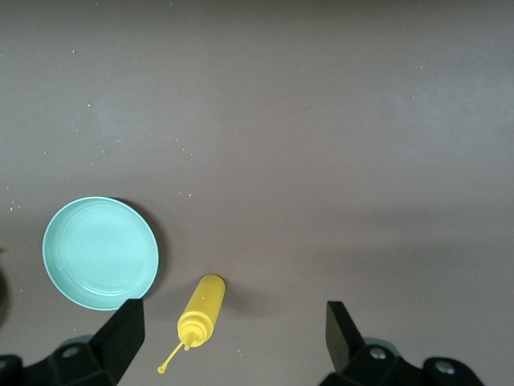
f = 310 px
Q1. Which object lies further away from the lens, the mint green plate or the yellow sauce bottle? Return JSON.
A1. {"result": "mint green plate"}

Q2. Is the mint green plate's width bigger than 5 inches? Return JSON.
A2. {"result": true}

